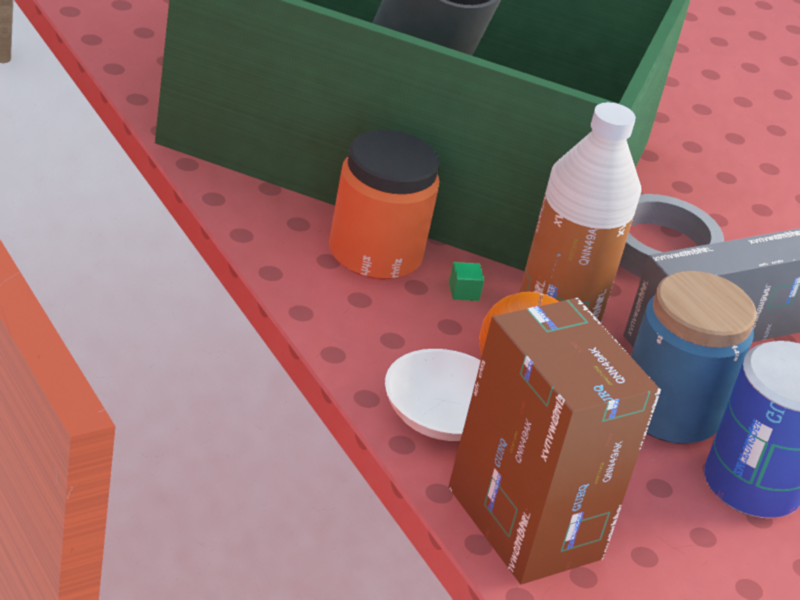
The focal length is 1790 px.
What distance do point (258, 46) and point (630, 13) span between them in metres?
0.356

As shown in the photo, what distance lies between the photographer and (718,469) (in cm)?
127.5

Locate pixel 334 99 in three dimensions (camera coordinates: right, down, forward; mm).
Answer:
(-53, -161, 1438)

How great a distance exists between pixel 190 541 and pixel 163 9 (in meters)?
0.687

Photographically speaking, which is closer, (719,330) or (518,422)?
(518,422)

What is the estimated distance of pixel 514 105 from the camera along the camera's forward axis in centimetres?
138.6

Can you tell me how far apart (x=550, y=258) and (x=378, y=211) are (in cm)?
13.8

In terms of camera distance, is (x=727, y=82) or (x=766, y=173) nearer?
(x=766, y=173)

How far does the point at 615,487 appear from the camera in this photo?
1169 millimetres

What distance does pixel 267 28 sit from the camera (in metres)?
1.423

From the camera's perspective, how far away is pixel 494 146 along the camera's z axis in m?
1.412

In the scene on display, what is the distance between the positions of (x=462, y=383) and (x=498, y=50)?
17.29 inches

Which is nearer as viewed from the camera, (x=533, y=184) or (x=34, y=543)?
(x=34, y=543)

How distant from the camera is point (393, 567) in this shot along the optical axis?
212.4cm

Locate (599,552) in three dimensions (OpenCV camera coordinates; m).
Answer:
(0.135, 0.170, 1.210)

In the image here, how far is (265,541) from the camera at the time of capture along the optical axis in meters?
2.122

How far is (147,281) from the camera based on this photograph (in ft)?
8.112
